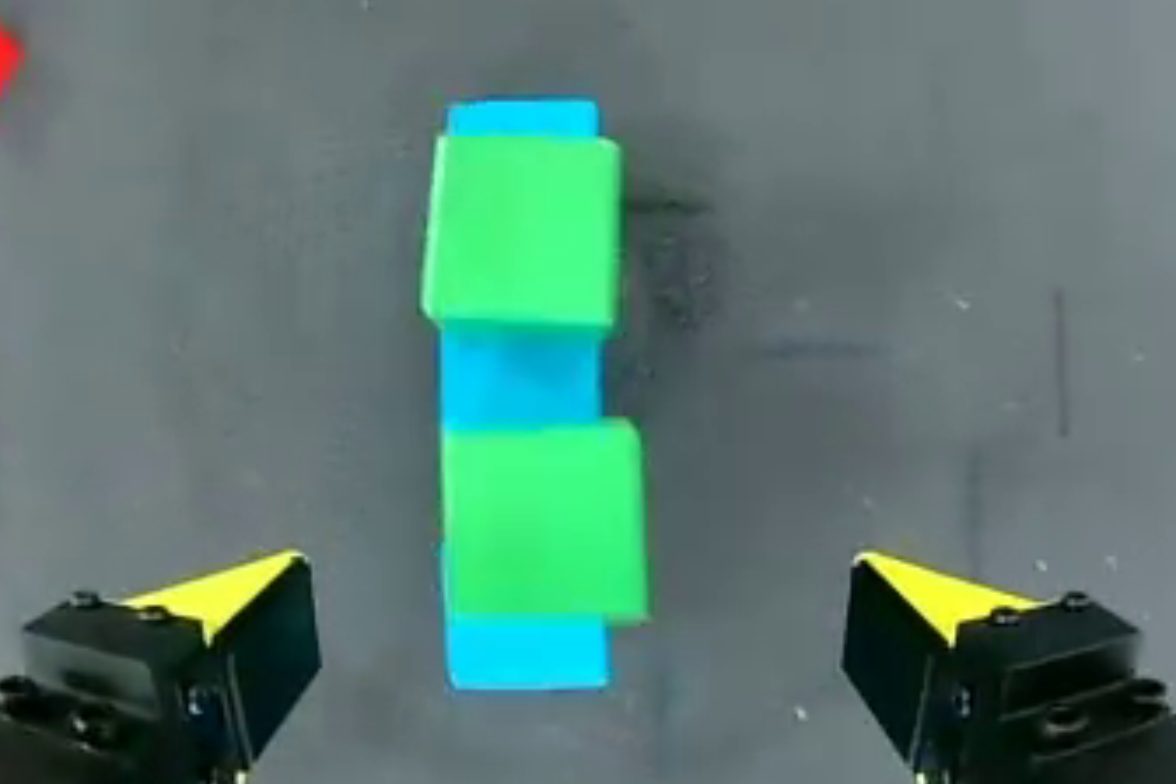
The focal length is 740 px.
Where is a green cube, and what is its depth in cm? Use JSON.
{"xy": [540, 505], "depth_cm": 10.6}
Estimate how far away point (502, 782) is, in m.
0.149
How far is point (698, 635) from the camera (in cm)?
15.9
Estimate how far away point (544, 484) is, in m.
0.106
